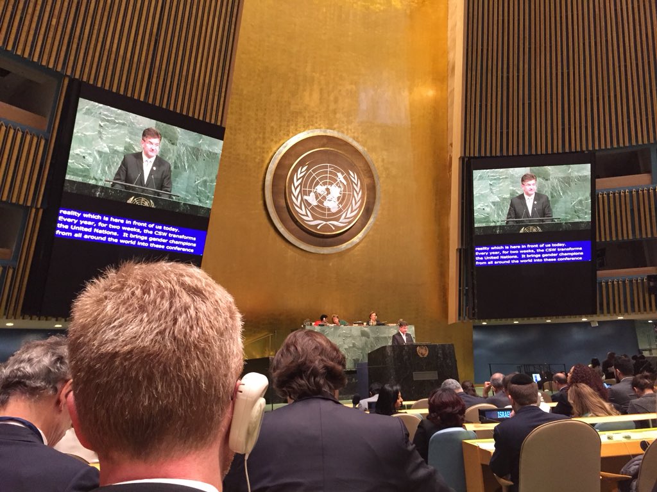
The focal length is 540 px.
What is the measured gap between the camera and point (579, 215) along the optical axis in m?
11.1

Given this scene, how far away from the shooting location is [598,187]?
12.5 meters

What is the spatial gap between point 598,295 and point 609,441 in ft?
33.0

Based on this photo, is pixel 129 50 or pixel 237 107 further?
pixel 237 107

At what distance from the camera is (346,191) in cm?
1174

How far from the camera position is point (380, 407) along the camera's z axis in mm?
3645

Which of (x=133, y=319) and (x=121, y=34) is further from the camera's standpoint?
(x=121, y=34)

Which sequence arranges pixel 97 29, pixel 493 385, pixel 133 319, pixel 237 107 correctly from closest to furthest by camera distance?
pixel 133 319 → pixel 493 385 → pixel 97 29 → pixel 237 107

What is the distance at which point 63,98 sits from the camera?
8.31 m

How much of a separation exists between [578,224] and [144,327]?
11645mm

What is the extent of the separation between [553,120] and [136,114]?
860 cm

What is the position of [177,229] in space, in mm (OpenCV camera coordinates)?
(-2530, -274, 9055)

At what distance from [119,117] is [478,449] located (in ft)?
25.1

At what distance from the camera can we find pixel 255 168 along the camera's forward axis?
10891mm

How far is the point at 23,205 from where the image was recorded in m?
8.08

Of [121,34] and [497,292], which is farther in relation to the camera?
[497,292]

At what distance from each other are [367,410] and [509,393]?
95.3 inches

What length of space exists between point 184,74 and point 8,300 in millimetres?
4818

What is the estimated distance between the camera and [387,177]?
12258mm

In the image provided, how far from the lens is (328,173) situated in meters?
11.6

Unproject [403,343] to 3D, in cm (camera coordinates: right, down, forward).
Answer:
(130, 170, 943)

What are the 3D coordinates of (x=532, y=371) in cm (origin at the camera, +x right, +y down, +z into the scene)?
(509, 315, 1351)

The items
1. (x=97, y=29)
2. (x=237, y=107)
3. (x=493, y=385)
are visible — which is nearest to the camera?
(x=493, y=385)
